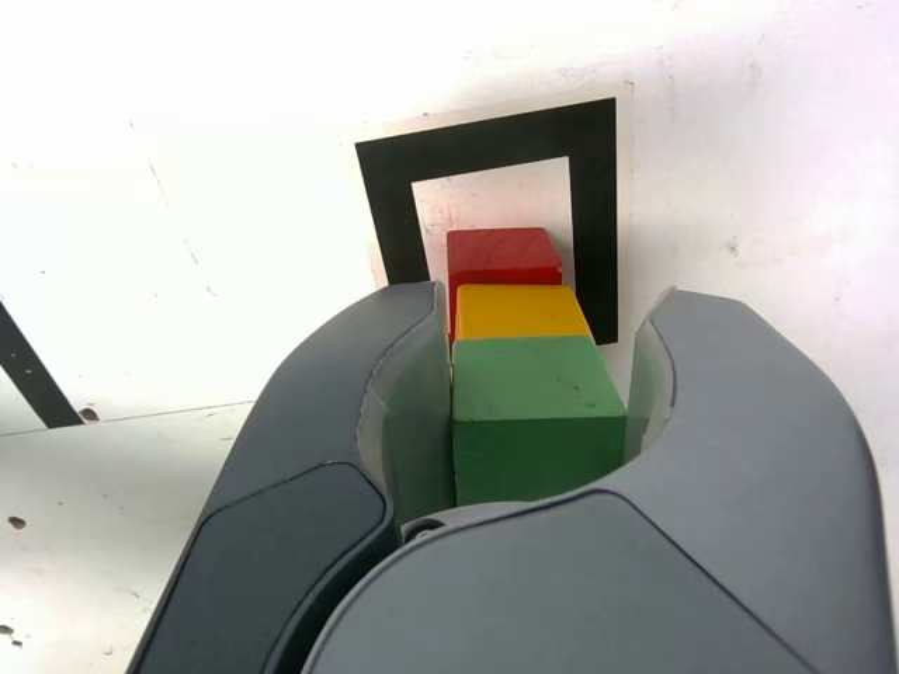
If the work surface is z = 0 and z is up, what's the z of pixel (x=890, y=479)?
0.0 inches
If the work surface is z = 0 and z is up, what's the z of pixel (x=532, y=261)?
1.3 inches
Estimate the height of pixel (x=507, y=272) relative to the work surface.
1.5 inches
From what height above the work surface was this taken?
8.4 inches
